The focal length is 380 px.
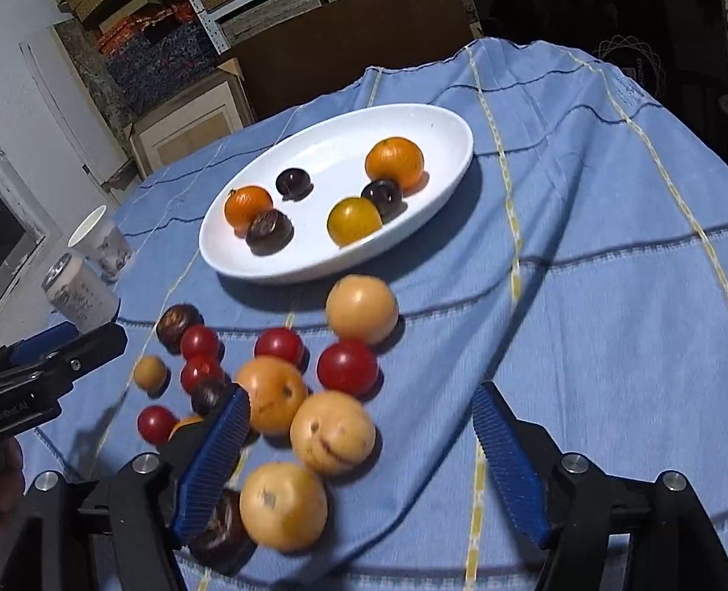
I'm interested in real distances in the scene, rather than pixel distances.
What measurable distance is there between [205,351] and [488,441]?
0.675 ft

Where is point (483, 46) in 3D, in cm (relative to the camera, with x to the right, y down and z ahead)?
(18.2, -37.8, 45.8)

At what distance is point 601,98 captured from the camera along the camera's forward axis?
287 millimetres

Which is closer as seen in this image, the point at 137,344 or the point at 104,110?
the point at 137,344

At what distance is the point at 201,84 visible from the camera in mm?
1211

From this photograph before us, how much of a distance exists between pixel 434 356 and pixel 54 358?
0.643 feet

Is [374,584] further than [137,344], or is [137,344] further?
[137,344]

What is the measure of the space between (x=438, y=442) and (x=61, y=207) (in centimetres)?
164.7

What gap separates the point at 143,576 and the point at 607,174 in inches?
12.78

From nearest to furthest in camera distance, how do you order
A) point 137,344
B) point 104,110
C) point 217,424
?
point 217,424
point 137,344
point 104,110

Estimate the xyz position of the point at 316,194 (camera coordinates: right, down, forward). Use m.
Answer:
(-0.045, -0.097, 0.350)

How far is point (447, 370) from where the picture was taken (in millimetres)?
180

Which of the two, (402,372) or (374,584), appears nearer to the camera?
(374,584)

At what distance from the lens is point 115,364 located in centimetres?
30.8

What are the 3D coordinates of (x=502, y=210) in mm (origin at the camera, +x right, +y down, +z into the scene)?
(95, -58, 242)

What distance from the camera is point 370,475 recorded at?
16.6 centimetres

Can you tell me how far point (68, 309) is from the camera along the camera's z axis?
321mm

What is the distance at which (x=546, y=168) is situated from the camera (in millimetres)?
234

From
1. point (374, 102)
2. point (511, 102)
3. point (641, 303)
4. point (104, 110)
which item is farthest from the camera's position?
point (104, 110)

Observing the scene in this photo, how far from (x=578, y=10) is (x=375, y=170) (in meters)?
1.14

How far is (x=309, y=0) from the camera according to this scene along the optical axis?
1.02m

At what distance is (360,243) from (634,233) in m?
0.18

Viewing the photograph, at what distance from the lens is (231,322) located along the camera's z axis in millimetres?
281
